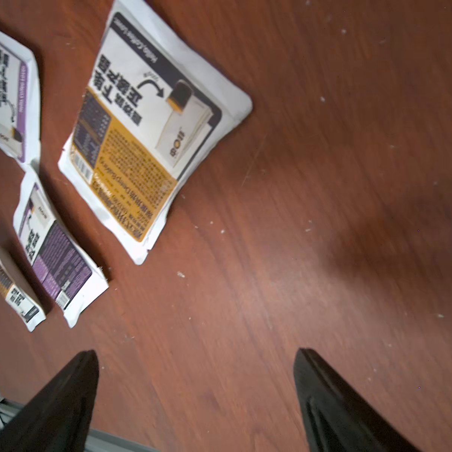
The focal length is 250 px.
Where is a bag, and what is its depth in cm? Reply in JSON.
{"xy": [162, 106], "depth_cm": 12.9}
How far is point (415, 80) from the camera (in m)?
0.085
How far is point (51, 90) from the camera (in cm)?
18.1
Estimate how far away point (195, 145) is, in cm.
12.6
